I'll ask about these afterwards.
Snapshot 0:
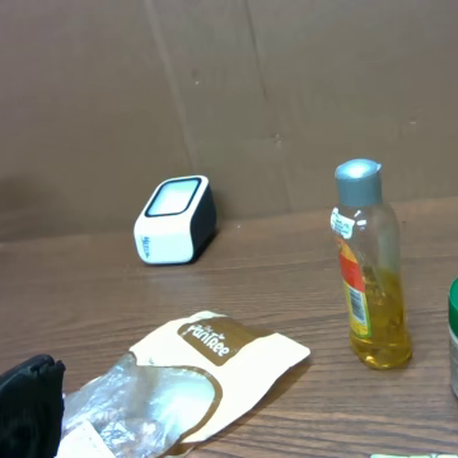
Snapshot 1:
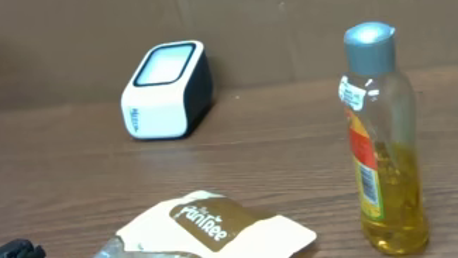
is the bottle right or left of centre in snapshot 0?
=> Right.
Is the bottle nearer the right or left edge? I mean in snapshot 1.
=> Right.
